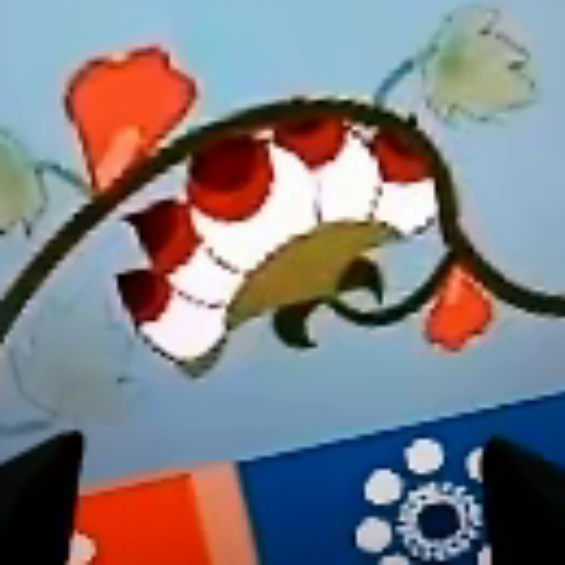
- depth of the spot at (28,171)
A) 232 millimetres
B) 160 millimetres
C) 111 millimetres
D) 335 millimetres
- D
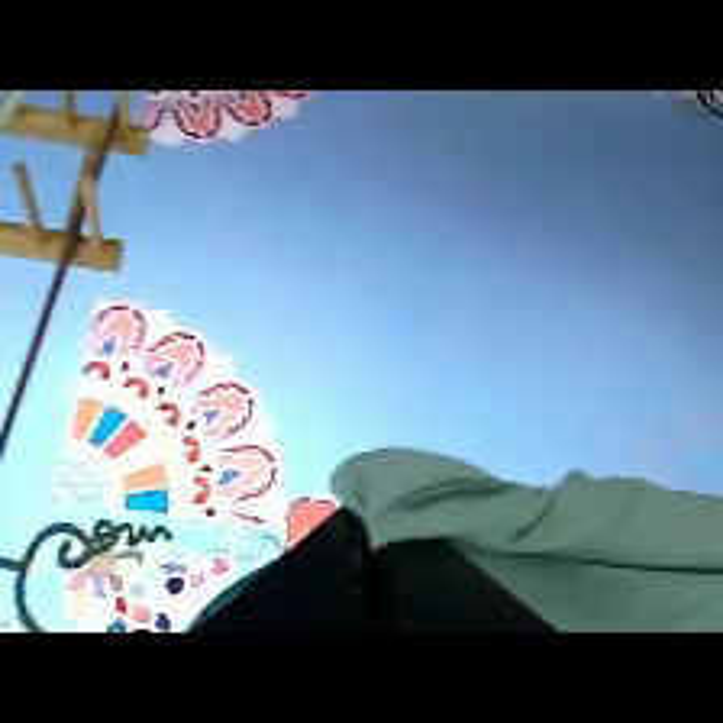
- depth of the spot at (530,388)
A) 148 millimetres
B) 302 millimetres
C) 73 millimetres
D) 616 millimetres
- D
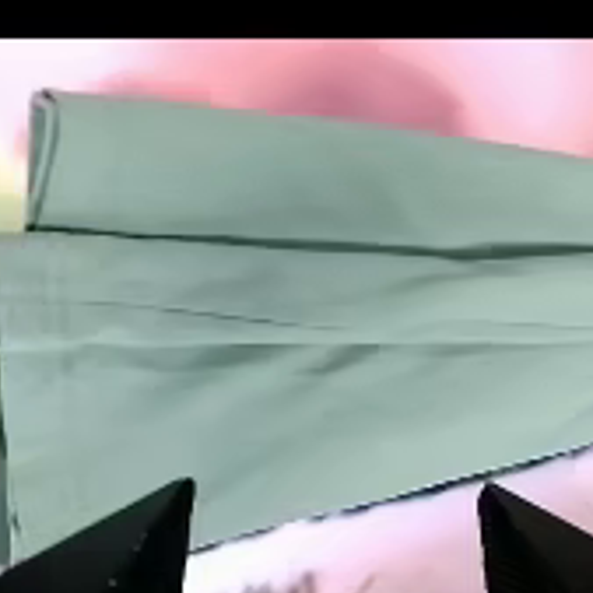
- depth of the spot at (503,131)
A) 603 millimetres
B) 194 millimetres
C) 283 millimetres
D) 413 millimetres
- D
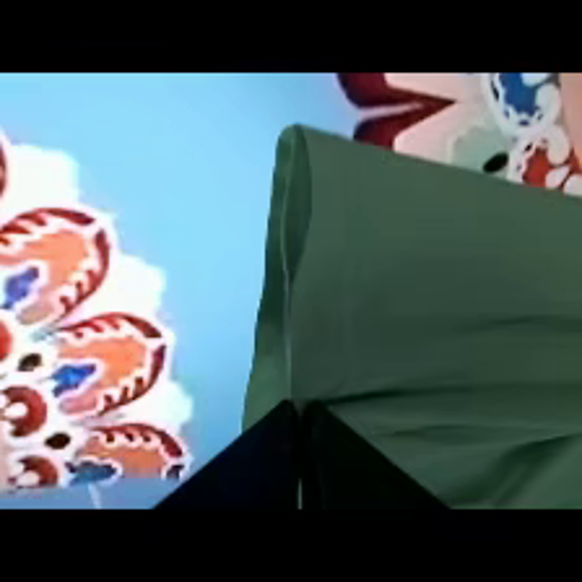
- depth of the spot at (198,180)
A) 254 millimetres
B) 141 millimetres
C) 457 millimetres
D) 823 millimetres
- A
